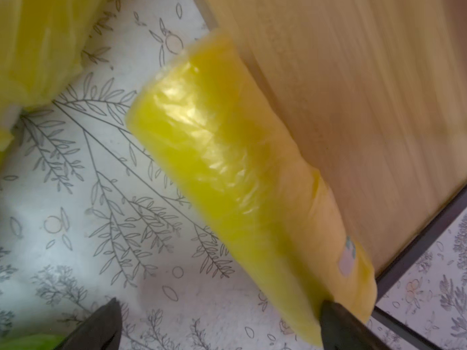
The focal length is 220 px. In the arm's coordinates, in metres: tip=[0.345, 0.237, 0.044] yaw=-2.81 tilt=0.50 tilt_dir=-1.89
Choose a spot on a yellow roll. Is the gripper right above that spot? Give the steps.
Yellow roll: at (210, 129)
Where the gripper would land: (201, 284)
Gap right in the image ~ -0.008 m, ignoring height (the point only appears right of the landing spot because of the viewpoint)
Gap up in the image ~ 0.071 m
Image right, in the arm's axes = (cos(yaw), sin(yaw)) = (cos(-2.81), sin(-2.81)) = (-0.946, -0.326)
Image up, in the arm's axes = (-sin(yaw), cos(yaw)) = (0.326, -0.946)
Move = gap right * image right + gap up * image up = -0.008 * (-0.946, -0.326) + 0.071 * (0.326, -0.946) = (0.031, -0.065) m
New position = tip + move = (0.345, 0.237) + (0.031, -0.065) = (0.376, 0.172) m
Distance to move = sqrt(0.031**2 + (-0.065)**2) = 0.072 m
Lined up (within 0.02 m)? 0.072 >= 0.02, so no
